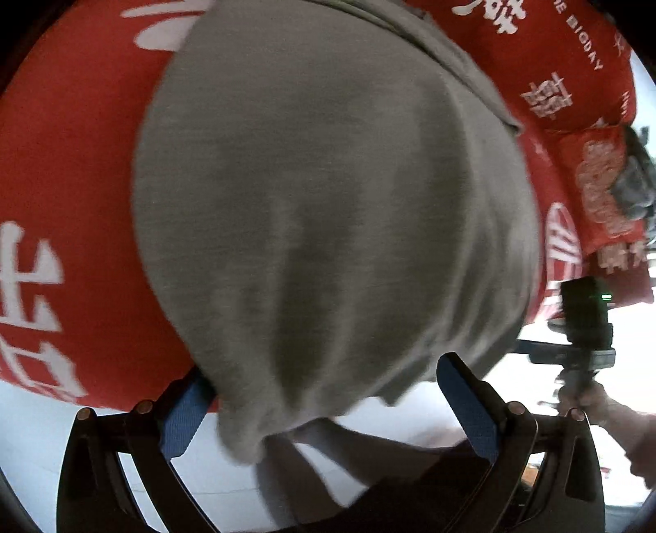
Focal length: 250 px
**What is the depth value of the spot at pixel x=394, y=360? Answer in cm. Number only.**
13.5

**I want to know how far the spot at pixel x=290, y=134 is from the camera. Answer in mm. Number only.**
104

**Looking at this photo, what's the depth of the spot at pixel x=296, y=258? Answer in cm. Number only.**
11.1

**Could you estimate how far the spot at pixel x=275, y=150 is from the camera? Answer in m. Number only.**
0.102

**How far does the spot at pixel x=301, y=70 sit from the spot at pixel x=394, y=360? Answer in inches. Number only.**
6.8

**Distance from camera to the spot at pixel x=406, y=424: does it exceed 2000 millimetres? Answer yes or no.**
no

